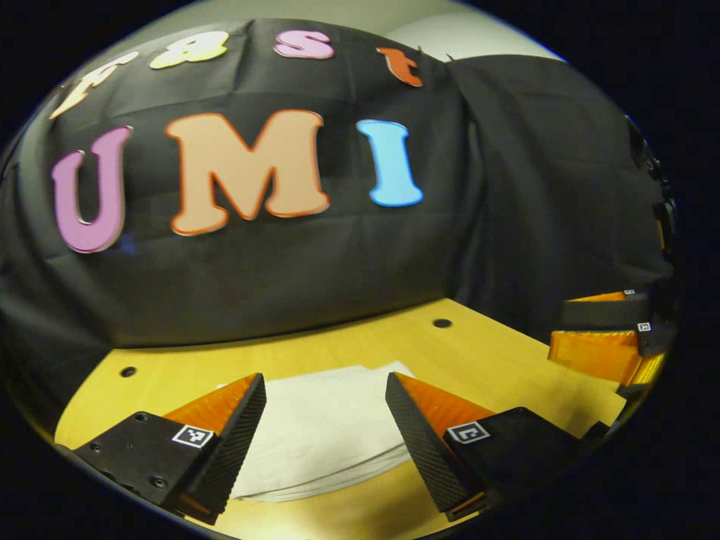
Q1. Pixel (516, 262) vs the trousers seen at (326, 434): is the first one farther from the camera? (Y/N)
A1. Y

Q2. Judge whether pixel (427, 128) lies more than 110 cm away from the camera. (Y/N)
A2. N

